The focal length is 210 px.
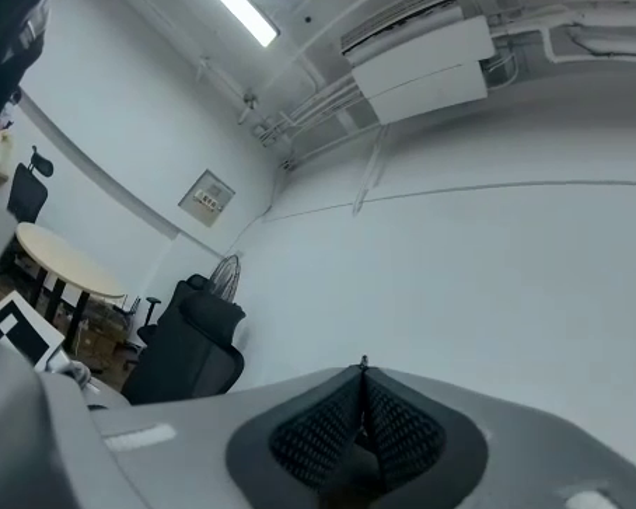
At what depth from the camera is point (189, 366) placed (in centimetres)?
78.2

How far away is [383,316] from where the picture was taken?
2.703 feet

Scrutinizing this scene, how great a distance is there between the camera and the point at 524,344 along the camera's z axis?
1.314ft

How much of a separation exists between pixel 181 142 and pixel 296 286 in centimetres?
212.8

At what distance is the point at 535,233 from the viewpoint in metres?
0.504

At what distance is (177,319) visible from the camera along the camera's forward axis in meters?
0.921

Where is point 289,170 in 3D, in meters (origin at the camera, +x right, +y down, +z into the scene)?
(-0.417, -1.149, 2.860)

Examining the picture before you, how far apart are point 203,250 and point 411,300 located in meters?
2.340

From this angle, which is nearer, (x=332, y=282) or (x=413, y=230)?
(x=413, y=230)

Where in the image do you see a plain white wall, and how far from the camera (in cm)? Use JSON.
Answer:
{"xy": [547, 278], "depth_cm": 42.3}

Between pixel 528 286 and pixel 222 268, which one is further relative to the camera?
pixel 222 268

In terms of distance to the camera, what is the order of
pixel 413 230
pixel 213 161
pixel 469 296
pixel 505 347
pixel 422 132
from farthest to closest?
pixel 213 161
pixel 422 132
pixel 413 230
pixel 469 296
pixel 505 347

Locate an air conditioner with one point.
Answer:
[416, 60]

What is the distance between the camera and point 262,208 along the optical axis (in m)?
2.711

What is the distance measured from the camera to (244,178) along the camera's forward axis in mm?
2568

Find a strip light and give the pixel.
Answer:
(233,0)

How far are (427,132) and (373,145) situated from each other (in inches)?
20.48

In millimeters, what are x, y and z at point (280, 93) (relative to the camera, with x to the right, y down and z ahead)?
(-451, -1661, 1947)

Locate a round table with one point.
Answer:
[72, 272]

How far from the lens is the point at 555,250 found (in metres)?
0.428

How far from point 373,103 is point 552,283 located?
156.4 cm
